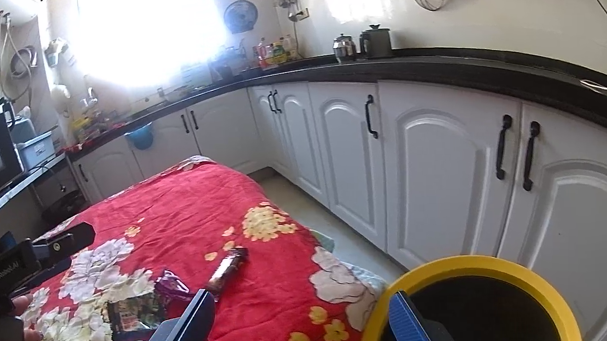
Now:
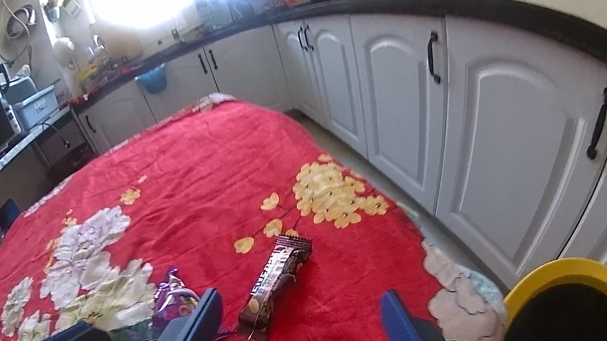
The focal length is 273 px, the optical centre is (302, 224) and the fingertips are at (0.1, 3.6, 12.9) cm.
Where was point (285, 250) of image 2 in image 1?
[232, 255]
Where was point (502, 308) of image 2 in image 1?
[374, 285]
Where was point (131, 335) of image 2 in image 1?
[139, 300]
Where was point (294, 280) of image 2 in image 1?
[236, 269]
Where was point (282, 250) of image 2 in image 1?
[230, 255]
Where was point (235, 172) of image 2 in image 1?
[208, 215]
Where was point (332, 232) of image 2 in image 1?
[261, 244]
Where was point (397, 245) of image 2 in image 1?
[296, 248]
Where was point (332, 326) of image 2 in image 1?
[254, 290]
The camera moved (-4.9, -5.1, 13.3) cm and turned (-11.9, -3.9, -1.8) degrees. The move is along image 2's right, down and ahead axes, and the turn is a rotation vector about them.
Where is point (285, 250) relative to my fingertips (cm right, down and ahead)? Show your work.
Match in image 1: (232, 255)
Lens distortion: small
With the camera's turn undone = (232, 255) rotated by (11.9, 3.9, 1.8) degrees = (252, 196)
Parallax in y = 196 − 250 = -54 px
Pixels from centre = 196 − 224 = -28 px
Depth = (focal length × move down − pixels from centre × move ahead) / parallax = (273 × (-5.1) − (-28) × 13.3) / (-54) = (-1392.3 − (-372.4)) / (-54) = -1019.9 / (-54) = 18.9 cm
Right of the camera = (x − centre x) × depth / focal length = (285 − 302) × 18.9 / 273 = -1.2 cm
Down from the camera = (y − centre y) × depth / focal length = (250 − 224) × 18.9 / 273 = 1.8 cm
Offset = (right, down, depth) − fingertips = (-1.2, 1.8, 18.9) − (0.1, 3.6, 12.9) = (-1.3, -1.8, 6.0) cm
Between the fingers? no
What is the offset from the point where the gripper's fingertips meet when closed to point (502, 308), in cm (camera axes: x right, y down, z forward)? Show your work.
Match in image 1: (374, 285)
Lens distortion: too large to triangulate
Depth by eye ≈ 15.3 cm
Right of the camera ≈ 14.7 cm
Down from the camera ≈ 6.2 cm
Offset = (right, down, depth) − fingertips = (14.7, 6.2, 15.3) − (0.1, 3.6, 12.9) = (14.6, 2.6, 2.4) cm
Between the fingers? no
